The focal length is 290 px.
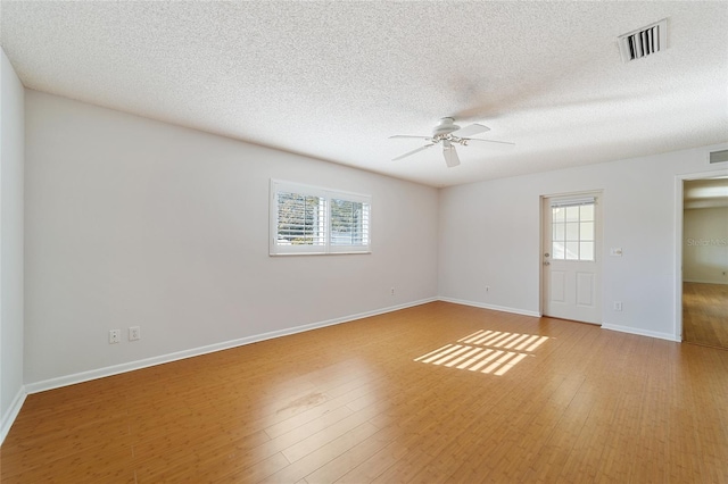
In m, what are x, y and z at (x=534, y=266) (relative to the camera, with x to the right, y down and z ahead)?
(3.04, 0.44, 5.25)

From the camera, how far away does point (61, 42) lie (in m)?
1.90

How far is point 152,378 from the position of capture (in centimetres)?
274

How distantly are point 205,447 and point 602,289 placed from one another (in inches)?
216

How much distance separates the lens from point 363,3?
155 cm

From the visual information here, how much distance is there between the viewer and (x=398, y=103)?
268 centimetres

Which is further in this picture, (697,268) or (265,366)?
(697,268)

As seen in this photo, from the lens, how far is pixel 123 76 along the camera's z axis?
2271 millimetres

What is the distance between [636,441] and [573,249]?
3.70 meters

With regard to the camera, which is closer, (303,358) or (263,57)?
(263,57)

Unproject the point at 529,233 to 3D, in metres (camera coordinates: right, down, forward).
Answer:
(3.00, -0.15, 5.32)

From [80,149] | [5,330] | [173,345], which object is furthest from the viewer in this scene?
[173,345]

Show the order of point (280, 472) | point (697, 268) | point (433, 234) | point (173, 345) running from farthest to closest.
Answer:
point (697, 268), point (433, 234), point (173, 345), point (280, 472)

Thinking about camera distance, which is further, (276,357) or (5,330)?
(276,357)

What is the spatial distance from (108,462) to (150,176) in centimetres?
246

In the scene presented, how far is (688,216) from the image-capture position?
7043 mm

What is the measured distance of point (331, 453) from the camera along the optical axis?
1786mm

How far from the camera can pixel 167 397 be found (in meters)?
2.44

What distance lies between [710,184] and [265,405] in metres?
7.17

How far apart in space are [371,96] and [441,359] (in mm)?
2803

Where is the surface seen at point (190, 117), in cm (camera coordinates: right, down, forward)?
(-177, -127, 300)

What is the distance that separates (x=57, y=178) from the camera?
2.57 m

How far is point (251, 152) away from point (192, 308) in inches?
79.4
